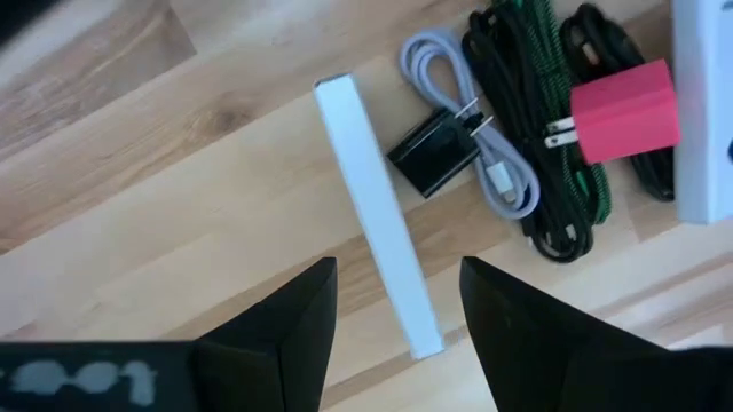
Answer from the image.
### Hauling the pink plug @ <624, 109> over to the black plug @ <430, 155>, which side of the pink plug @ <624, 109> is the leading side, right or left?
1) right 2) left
2) left

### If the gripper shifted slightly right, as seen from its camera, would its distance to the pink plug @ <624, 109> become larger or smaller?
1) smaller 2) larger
1) smaller

